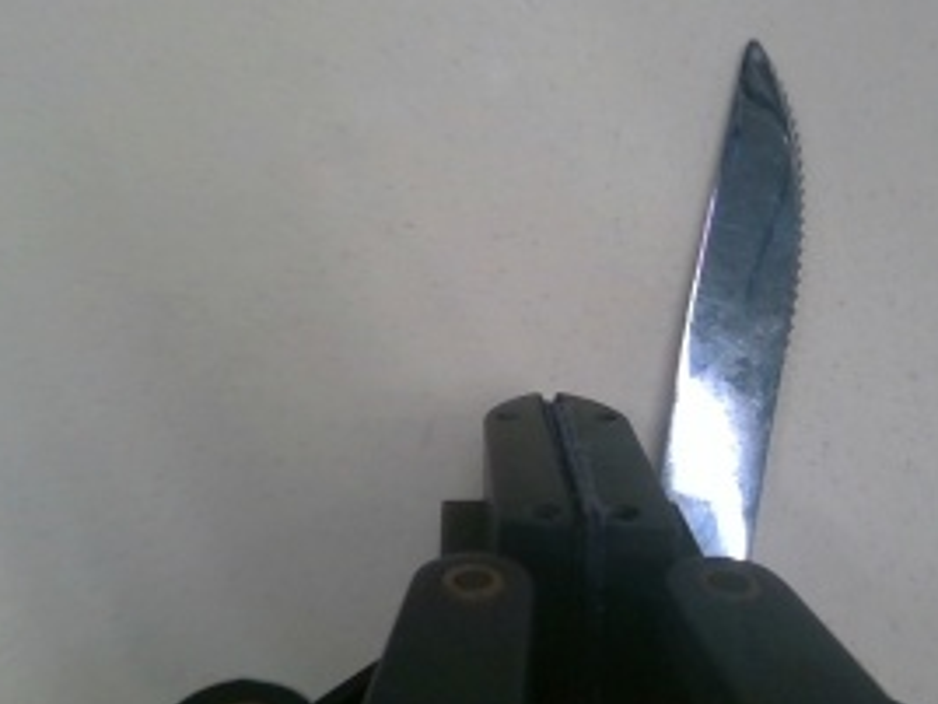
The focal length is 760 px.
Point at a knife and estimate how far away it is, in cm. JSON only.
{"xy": [743, 285], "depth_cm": 11.7}
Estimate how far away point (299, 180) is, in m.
0.129
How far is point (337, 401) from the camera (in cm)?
12.0
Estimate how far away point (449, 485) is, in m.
0.116
